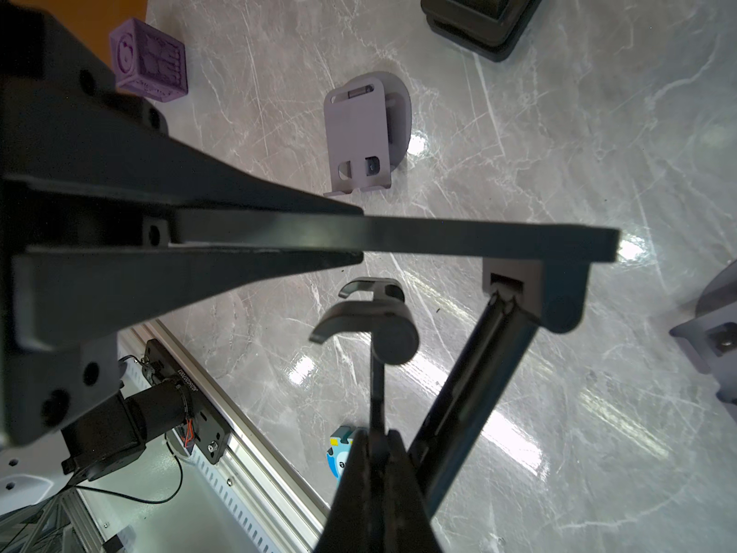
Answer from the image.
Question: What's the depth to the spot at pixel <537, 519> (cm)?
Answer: 24.4 cm from the camera.

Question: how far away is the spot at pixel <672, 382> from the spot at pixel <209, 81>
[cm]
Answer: About 49.3 cm.

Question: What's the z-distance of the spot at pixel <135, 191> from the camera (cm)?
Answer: That's 7.2 cm.

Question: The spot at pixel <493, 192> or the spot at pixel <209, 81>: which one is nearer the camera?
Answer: Pretty sure it's the spot at pixel <493, 192>.

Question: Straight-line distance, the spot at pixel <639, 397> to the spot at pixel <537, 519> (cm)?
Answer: Around 12.1 cm, point to point.

